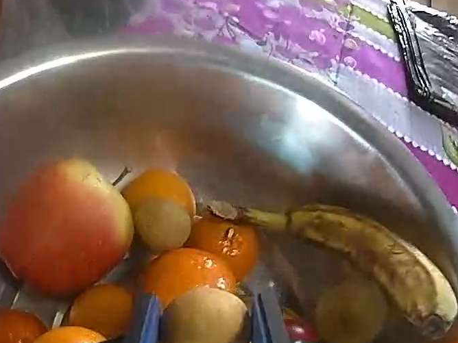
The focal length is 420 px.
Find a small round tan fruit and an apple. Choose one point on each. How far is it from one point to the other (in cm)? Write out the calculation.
Small round tan fruit: pixel (352, 311), depth ≈ 19.5 cm
Apple: pixel (67, 227), depth ≈ 17.0 cm
Gap in the image plane ≈ 13.8 cm
Depth gap = 19.5 − 17.0 = 2.5 cm
Straight-line distance = √(gap in the image plane² + depth gap²) = √(13.8² + 2.5²) = 14.0 cm
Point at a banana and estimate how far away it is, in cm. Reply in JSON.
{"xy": [410, 280], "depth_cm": 16.1}
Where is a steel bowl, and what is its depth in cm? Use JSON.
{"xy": [258, 131], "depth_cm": 22.6}
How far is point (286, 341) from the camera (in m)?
0.094
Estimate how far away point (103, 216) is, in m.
0.177
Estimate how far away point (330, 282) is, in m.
0.210
